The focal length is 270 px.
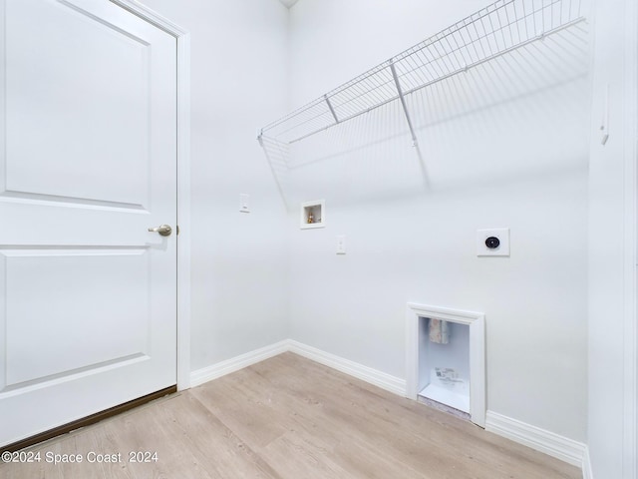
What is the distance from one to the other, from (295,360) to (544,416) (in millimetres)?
1370

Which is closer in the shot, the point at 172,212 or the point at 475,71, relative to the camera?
the point at 475,71

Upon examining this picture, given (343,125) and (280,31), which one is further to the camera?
(280,31)

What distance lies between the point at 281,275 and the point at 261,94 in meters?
1.37

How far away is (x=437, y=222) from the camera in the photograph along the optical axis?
1.35 meters

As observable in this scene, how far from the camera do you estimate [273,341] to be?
200 centimetres

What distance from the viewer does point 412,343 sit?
142cm

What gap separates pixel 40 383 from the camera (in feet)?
3.68

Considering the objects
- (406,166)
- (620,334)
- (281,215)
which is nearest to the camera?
(620,334)

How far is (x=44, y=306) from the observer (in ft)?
3.69

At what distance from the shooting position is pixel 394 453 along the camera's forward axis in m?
1.06

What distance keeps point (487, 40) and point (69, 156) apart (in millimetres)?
1948

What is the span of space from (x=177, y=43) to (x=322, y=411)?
216cm

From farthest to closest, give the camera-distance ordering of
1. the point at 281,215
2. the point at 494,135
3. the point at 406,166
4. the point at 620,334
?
the point at 281,215 → the point at 406,166 → the point at 494,135 → the point at 620,334

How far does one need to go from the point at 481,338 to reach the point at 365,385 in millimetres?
725

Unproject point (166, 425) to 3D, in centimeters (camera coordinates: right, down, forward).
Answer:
(-69, 85, 122)

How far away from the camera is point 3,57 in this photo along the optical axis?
105 centimetres

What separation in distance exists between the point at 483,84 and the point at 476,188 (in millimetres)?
471

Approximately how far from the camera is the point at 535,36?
3.51 feet

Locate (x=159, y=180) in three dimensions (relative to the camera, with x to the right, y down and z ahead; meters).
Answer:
(-0.88, -0.32, 1.46)

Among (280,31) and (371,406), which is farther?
(280,31)

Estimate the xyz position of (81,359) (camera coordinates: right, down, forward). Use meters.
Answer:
(-1.08, 0.55, 1.21)

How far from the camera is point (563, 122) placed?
1040 mm
